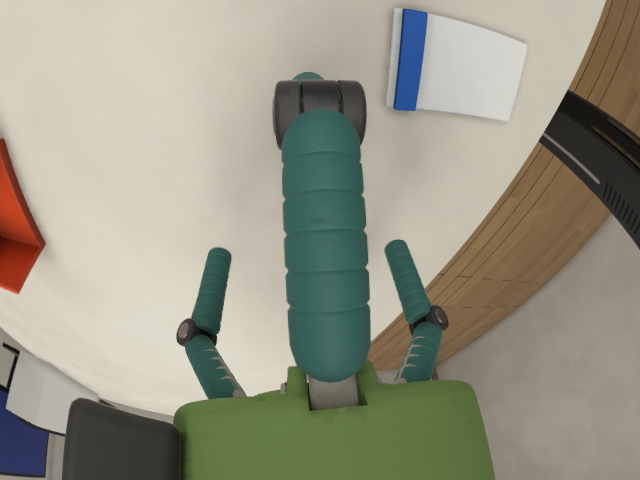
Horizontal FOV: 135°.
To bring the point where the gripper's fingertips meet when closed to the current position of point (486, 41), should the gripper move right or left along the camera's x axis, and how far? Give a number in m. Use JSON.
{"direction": "right", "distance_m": 0.094}

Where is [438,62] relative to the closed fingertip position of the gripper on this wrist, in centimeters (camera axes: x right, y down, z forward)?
(6.6, -7.5, -2.1)

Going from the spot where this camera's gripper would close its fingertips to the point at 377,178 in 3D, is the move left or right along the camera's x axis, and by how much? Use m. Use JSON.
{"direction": "right", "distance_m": 0.042}

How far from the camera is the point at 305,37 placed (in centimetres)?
10.2

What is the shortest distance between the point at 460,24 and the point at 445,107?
49 millimetres

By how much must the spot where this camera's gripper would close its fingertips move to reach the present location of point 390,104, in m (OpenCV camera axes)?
(0.043, -0.056, -0.004)

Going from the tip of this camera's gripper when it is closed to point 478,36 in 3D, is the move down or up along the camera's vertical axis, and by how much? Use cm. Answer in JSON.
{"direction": "up", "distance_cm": 9.0}

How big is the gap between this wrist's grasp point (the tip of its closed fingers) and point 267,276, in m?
0.114

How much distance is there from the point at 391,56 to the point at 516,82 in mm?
82

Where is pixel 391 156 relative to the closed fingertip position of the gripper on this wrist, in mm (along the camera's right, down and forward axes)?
(48, -35, 23)

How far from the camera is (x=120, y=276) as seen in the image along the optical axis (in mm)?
214

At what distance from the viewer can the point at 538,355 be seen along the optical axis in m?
1.863

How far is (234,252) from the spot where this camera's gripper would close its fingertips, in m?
0.097

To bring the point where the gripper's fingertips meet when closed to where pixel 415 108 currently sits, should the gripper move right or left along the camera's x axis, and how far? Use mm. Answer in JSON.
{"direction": "right", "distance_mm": 56}

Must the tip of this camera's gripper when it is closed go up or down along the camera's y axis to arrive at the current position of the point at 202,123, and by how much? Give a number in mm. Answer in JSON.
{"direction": "up", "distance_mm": 48}

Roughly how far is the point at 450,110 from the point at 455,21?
0.169ft

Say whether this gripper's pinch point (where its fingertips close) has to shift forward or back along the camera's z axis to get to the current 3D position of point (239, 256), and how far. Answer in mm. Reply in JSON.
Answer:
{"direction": "forward", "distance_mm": 76}

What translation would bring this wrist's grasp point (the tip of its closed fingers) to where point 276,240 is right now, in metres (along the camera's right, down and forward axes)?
(-0.026, 0.015, 0.066)

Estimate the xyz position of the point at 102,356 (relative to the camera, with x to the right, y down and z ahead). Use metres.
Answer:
(-0.450, 0.241, 0.398)

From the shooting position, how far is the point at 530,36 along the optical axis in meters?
0.091
